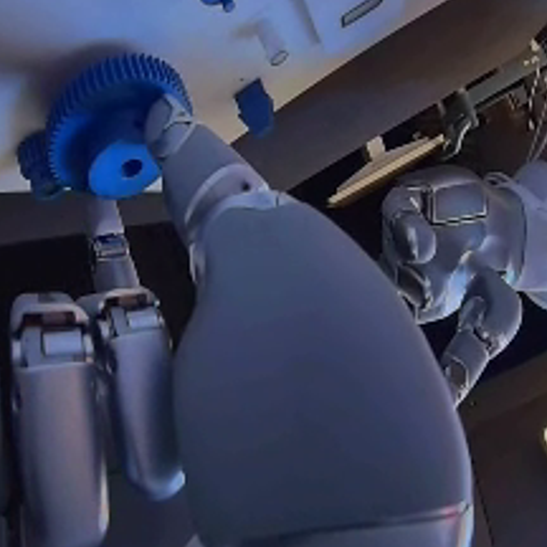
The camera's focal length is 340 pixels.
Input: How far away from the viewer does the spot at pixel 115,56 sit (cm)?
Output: 10.8 centimetres
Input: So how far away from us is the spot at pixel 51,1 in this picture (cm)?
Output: 7.0 centimetres
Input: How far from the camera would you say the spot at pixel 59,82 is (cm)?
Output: 10.1 centimetres
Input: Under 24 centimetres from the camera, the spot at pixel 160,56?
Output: yes
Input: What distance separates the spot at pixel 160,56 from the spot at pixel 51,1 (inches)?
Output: 2.2 inches
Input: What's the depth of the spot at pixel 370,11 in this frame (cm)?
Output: 15.6 centimetres
